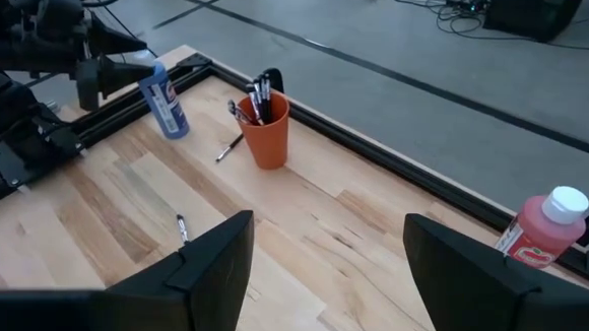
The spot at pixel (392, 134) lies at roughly 1.80 metres from the camera.
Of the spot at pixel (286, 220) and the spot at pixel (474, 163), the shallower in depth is the spot at pixel (286, 220).
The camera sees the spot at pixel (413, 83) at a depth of 2.09 metres.
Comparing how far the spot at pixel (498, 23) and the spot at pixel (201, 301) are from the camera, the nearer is the spot at pixel (201, 301).
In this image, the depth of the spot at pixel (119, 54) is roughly 0.52 metres.
